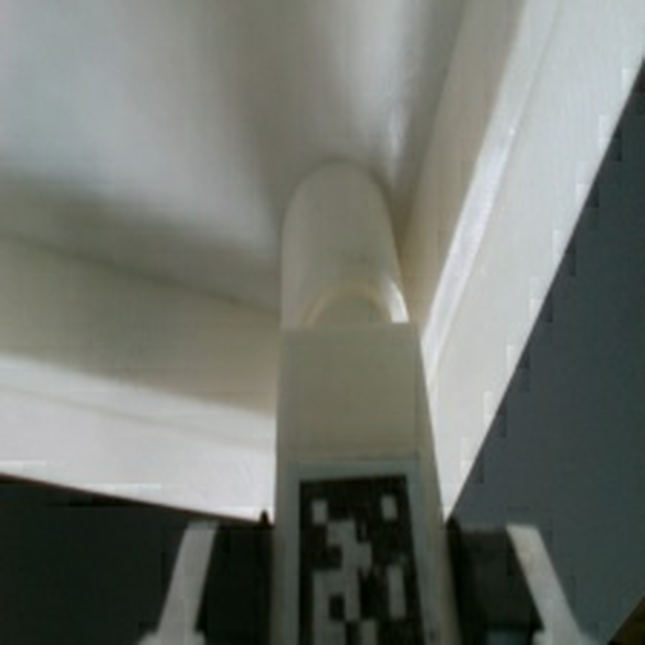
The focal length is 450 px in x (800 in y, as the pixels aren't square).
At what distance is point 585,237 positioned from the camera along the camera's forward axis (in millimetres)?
143

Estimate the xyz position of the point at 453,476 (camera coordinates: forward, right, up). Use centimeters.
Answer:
(14.0, 3.9, -2.8)

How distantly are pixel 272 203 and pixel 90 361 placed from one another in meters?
0.052

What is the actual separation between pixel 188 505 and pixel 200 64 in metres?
0.072

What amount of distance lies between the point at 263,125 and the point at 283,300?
0.027 m

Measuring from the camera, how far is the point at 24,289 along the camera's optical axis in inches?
4.73

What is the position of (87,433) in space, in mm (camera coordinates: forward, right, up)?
(123, -64, -18)

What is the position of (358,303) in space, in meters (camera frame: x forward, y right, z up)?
(0.104, 0.007, 0.002)

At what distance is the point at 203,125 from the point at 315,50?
3.1 cm

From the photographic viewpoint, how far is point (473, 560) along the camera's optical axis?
7.2cm

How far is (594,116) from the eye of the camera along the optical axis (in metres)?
0.095

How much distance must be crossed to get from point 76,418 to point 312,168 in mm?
73

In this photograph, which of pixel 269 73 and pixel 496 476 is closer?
pixel 269 73

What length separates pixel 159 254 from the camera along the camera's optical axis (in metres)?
0.132

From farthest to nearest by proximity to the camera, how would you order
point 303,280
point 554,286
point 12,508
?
point 12,508 → point 554,286 → point 303,280

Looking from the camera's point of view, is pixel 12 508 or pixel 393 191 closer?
pixel 393 191

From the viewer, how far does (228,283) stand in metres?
0.137

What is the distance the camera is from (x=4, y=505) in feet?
0.566

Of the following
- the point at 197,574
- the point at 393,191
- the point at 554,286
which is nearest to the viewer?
the point at 197,574

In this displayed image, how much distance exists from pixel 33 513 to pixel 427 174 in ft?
0.535

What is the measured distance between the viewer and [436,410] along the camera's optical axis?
12.8cm

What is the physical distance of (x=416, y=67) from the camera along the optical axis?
0.382 ft

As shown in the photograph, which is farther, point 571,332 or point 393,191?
point 571,332
